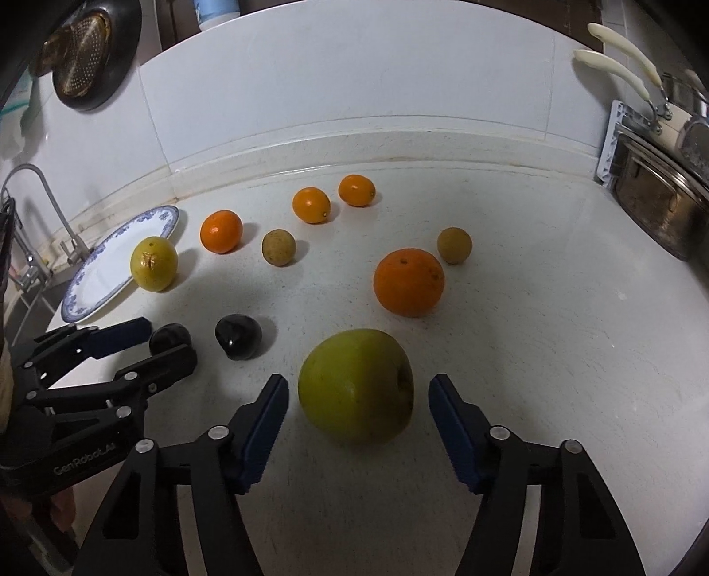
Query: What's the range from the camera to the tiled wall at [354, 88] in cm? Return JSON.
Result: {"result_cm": 26}
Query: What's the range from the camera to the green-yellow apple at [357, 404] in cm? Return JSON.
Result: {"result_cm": 9}
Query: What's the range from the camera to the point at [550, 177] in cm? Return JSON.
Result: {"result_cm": 30}
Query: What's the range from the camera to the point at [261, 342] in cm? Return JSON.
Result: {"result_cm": 16}
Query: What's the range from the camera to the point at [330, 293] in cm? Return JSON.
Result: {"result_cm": 18}
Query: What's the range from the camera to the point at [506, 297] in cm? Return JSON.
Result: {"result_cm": 16}
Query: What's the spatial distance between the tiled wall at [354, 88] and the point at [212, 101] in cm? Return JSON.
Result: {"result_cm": 19}
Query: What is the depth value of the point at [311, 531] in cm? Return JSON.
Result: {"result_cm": 9}
